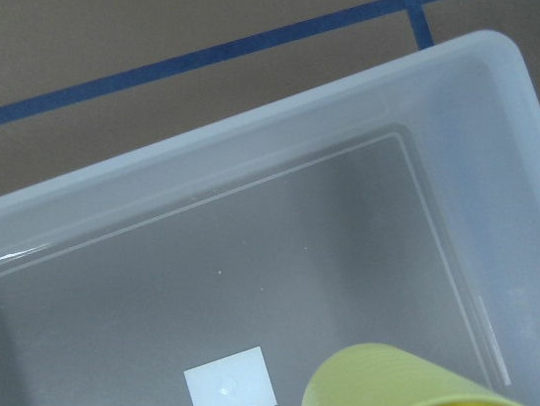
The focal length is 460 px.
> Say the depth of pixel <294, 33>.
Roughly 275 millimetres
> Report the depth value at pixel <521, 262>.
Roughly 232 millimetres
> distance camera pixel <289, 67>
Roughly 273 millimetres
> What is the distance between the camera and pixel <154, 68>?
Roughly 269 millimetres
